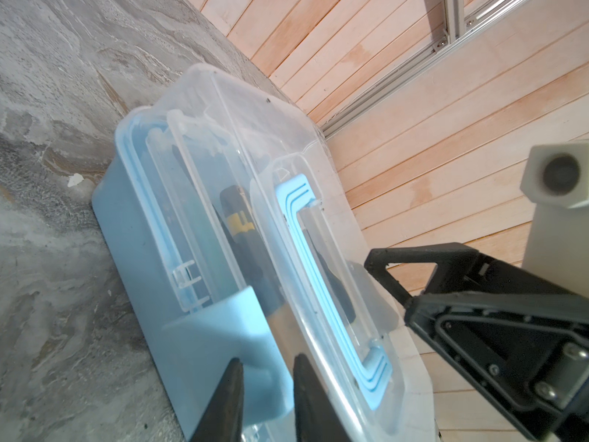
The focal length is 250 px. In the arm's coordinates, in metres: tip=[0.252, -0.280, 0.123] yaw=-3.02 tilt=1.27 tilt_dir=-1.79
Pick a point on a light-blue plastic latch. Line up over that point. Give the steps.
Light-blue plastic latch: at (224, 336)
Going straight down, the gripper lands at: (131, 397)
Error right in the image ≈ -0.002 m
Error up in the image ≈ 0.016 m
Image right, in the arm's axes = (cos(yaw), sin(yaw)) = (cos(-3.02), sin(-3.02)) = (-0.993, -0.121)
Image up, in the arm's axes = (-sin(yaw), cos(yaw)) = (0.121, -0.993)
Move = error right * image right + error up * image up = -0.002 * (-0.993, -0.121) + 0.016 * (0.121, -0.993) = (0.004, -0.016) m
Goal = tip + move = (0.252, -0.280) + (0.004, -0.016) = (0.256, -0.296) m
Distance to move = sqrt(0.004^2 + (-0.016)^2) = 0.016 m
Lined up before the move (within 0.02 m)? 0.016 < 0.02, so yes
